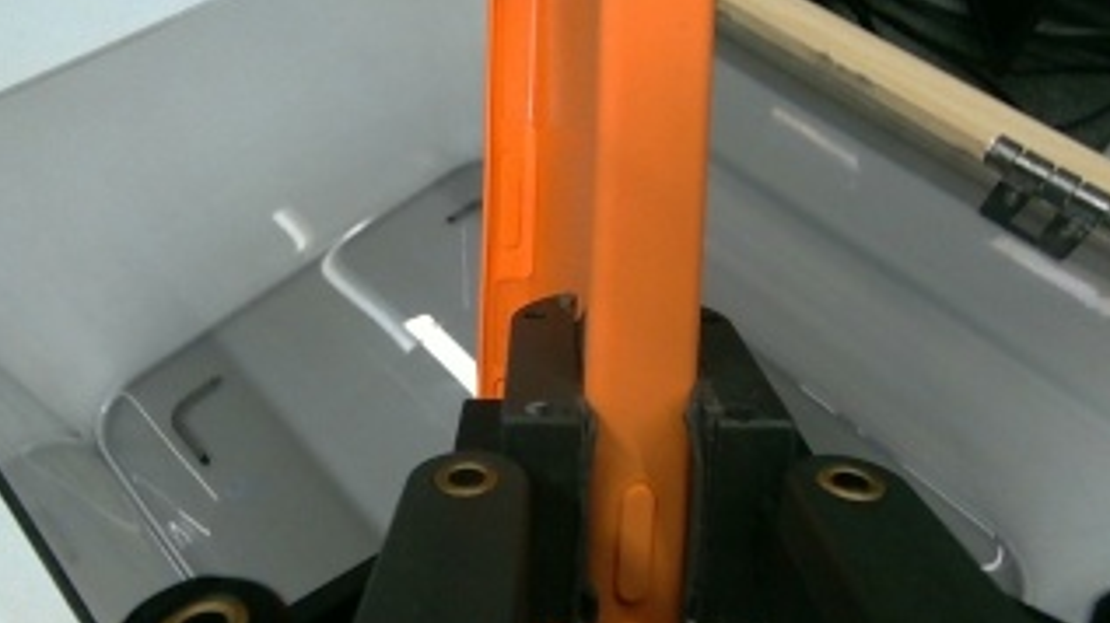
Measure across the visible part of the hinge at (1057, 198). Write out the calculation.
Real size ≈ 1.5 cm
Opposite edges: (1034, 242), (1072, 171)
Size in the image = √((1072 − 1034)² + (242 − 171)²) = 81 px
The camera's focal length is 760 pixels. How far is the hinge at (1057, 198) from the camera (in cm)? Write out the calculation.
Depth = focal length × real size ÷ size in the image = 760 × 1.5 ÷ 81 = 14.1 cm
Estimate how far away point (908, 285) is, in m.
0.26
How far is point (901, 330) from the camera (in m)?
0.25
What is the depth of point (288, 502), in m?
0.21
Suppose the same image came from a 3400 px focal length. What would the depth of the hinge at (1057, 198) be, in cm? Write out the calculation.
Depth = focal length × real size ÷ size in the image = 3400 × 1.5 ÷ 81 = 63.0 cm
